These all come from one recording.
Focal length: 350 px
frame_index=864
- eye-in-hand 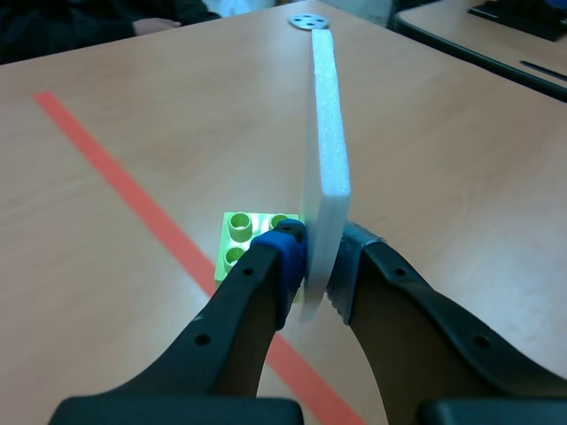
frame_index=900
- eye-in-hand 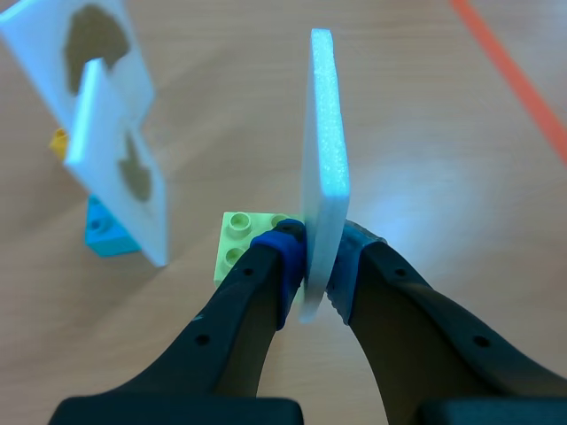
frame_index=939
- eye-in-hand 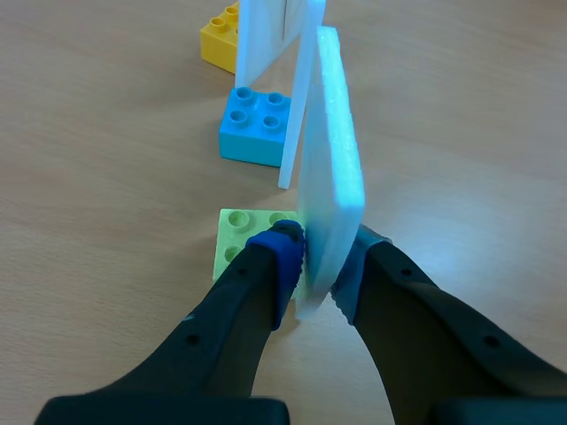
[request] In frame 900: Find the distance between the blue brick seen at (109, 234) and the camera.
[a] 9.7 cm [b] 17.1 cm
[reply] b
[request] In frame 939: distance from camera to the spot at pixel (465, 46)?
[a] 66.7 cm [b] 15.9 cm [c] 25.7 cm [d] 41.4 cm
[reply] c
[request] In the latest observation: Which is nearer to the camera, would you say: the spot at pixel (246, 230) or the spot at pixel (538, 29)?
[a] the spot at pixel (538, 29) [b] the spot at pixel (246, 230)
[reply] b
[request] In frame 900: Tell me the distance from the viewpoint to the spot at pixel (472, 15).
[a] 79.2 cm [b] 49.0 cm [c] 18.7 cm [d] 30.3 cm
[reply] d
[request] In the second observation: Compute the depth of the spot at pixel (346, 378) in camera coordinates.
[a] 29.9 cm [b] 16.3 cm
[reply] b
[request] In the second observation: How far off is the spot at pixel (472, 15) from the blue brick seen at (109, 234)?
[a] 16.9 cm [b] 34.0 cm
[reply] b
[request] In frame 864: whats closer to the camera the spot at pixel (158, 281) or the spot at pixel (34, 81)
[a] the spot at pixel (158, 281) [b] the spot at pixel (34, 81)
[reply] a
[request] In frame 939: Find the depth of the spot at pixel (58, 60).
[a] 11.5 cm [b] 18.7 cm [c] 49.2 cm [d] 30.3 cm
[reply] b
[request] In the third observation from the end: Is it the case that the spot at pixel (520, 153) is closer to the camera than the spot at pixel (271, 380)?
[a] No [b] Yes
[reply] a
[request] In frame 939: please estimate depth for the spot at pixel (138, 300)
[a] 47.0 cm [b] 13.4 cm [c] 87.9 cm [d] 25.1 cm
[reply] b
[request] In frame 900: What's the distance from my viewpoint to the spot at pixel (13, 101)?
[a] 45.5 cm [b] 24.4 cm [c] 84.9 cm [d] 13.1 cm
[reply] b
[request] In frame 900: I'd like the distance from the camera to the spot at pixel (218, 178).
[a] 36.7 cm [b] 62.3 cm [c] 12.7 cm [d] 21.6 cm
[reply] d
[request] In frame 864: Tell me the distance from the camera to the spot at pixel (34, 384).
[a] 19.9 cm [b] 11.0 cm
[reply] a
